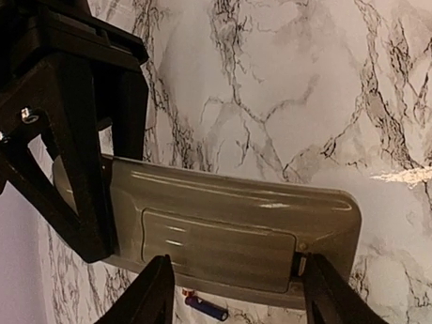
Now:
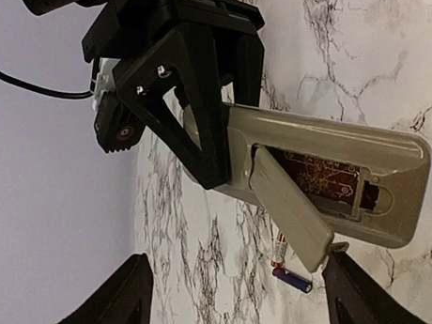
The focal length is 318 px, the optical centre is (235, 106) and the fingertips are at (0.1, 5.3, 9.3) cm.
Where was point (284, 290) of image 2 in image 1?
[199, 318]
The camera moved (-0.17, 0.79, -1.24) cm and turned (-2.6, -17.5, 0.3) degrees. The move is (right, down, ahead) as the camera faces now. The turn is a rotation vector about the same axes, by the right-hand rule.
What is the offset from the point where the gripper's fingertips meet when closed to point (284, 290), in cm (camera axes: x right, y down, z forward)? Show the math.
Match in image 1: (199, 318)
Lens distortion: too large to triangulate
Depth by eye ≈ 26.1 cm
Right of the camera ≈ 4.7 cm
Down from the camera ≈ 17.3 cm
Offset = (right, down, depth) - fingertips = (4.7, 17.3, 26.1) - (0.1, 5.3, 9.3) = (4.6, 12.0, 16.8) cm
Between the fingers? no
